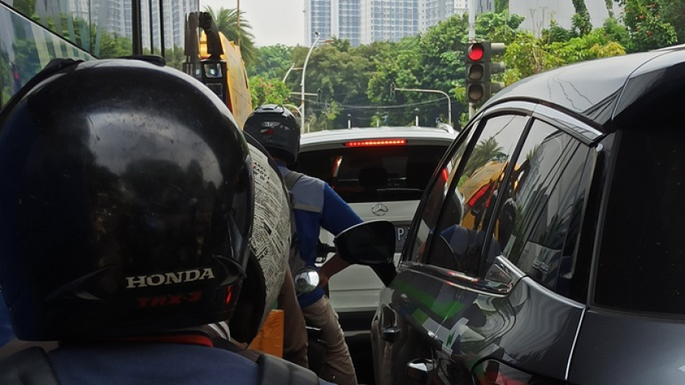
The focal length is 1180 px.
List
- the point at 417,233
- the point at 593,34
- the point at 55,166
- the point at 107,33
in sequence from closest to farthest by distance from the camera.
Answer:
the point at 55,166 → the point at 417,233 → the point at 107,33 → the point at 593,34

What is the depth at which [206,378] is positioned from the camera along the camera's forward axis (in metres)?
1.57

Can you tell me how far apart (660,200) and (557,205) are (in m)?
0.26

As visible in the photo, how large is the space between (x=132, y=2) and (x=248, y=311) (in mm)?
6326

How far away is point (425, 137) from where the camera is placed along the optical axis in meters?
8.17

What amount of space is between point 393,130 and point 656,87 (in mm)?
6197

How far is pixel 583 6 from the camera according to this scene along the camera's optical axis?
7362 cm

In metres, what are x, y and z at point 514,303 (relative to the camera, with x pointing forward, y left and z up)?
(2.44, -0.36, -0.23)

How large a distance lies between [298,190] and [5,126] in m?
3.41

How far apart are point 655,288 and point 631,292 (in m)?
0.05

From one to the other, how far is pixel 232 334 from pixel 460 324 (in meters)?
0.86

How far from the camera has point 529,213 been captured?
2.65 meters

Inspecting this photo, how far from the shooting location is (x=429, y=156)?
8266mm

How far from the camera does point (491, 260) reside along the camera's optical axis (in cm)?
287

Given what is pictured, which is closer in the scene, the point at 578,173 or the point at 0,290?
the point at 0,290

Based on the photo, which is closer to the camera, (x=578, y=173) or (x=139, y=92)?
(x=139, y=92)

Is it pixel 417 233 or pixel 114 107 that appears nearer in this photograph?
pixel 114 107

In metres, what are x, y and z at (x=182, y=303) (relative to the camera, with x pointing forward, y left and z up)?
(1.64, 0.22, -0.16)

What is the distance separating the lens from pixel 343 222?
5.10 m

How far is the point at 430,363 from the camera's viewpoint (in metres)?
2.98

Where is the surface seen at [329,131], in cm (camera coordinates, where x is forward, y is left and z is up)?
(870, 10, 45)

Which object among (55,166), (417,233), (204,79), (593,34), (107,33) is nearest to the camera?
(55,166)

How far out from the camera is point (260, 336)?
10.8ft
